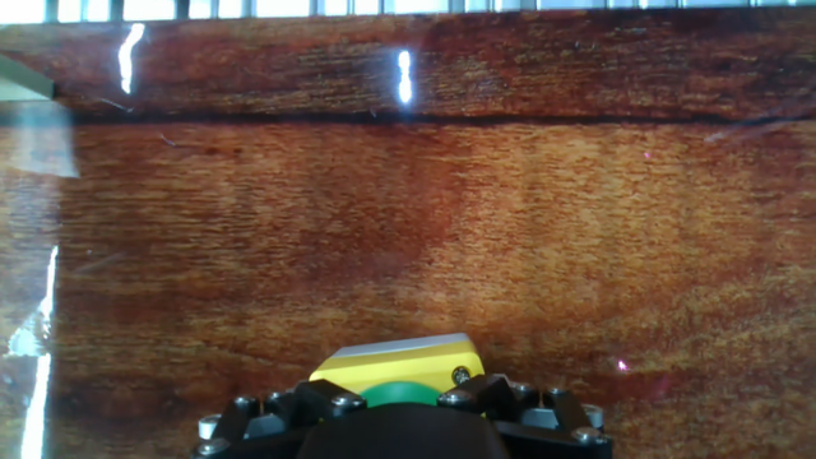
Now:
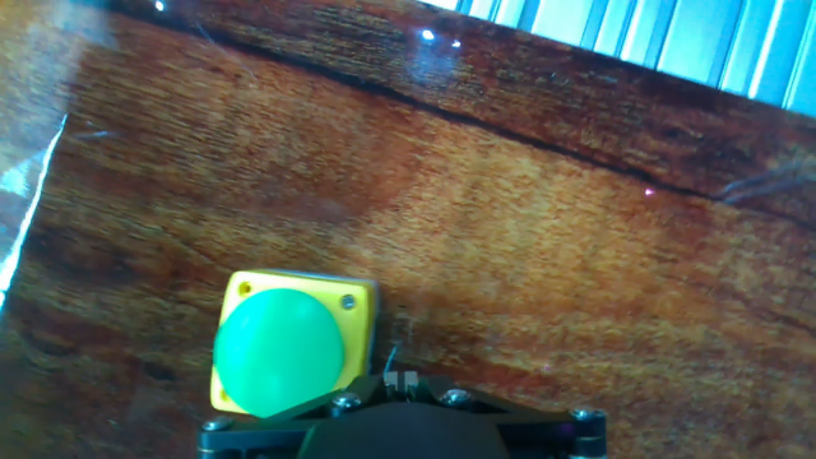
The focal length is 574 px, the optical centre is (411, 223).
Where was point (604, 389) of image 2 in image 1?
[755, 362]
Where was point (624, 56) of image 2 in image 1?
[643, 3]
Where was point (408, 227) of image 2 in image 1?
[475, 254]
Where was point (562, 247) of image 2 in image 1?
[653, 222]
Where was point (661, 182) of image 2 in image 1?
[731, 119]
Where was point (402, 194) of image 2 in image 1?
[456, 220]
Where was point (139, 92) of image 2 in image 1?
[134, 201]
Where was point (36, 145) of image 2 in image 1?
[36, 295]
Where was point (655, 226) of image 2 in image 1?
[744, 166]
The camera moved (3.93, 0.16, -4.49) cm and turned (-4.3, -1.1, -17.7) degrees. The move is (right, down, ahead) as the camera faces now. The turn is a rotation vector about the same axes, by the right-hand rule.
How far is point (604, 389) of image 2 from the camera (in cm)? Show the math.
In image 1: (755, 362)
Lens distortion: small
Corrected for the turn = (755, 362) rotated by (4.3, 1.1, 17.7) degrees = (711, 417)
Disparity in x = 711 - 604 = 107 px
Pixels from centre = 711 - 411 = 300 px
Depth = (focal length · move right - pixels from centre · move ahead) / disparity = (574 · 3.93 - 300 · (-4.49)) / 107 = (2255.82 - (-1347)) / 107 = 3602.82 / 107 = 33.7 cm
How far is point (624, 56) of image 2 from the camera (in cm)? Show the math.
In image 1: (643, 3)
Lens distortion: small
Corrected for the turn = (643, 3) rotated by (4.3, 1.1, 17.7) degrees = (727, 37)
Disparity in x = 727 - 624 = 103 px
Pixels from centre = 727 - 411 = 316 px
Depth = (focal length · move right - pixels from centre · move ahead) / disparity = (574 · 3.93 - 316 · (-4.49)) / 103 = (2255.82 - (-1418.84)) / 103 = 3674.66 / 103 = 35.7 cm
